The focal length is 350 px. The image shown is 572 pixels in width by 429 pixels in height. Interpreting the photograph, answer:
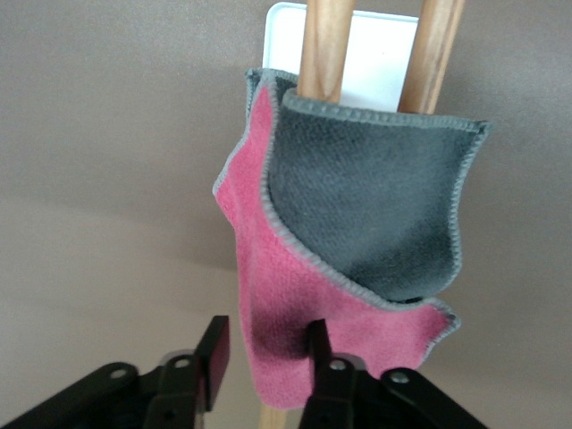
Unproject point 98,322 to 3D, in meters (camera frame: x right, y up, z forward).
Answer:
(-0.184, -0.101, 0.333)

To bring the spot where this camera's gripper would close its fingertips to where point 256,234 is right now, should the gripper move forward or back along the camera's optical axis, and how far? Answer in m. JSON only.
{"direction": "back", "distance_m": 0.023}

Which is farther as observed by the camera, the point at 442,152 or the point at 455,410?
the point at 442,152

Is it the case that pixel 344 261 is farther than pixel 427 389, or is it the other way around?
pixel 344 261

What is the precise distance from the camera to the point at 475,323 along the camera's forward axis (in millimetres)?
306

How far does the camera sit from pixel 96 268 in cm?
30.8

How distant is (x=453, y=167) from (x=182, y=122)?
184 millimetres

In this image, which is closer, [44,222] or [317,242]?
[317,242]

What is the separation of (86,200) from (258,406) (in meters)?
0.267

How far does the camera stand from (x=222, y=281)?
0.304 m

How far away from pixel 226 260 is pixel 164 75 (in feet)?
0.493

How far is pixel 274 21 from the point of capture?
214mm

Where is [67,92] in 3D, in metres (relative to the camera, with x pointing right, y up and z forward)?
(-0.159, 0.091, 0.247)

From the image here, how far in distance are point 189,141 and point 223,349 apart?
0.527 feet

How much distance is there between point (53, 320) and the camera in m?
0.336

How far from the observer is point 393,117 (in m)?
0.126

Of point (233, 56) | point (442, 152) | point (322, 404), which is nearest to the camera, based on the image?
point (322, 404)

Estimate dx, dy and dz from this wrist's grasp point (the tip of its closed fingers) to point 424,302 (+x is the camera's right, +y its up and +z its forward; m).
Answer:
(0.077, 0.021, 0.004)

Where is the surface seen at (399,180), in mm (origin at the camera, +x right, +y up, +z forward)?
(45, 16, 141)

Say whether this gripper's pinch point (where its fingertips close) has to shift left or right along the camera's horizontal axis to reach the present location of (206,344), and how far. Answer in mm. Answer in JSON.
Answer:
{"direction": "left", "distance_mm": 22}

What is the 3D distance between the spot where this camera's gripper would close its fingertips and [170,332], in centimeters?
20.3

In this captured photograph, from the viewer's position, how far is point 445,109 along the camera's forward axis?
0.236 m

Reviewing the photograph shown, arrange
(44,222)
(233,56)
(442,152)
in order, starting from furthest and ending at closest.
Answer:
(44,222) > (233,56) > (442,152)

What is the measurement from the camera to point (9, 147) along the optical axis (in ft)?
0.875

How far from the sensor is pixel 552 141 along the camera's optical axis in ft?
0.786

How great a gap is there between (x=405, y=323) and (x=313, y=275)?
0.242 feet

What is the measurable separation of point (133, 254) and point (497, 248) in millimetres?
302
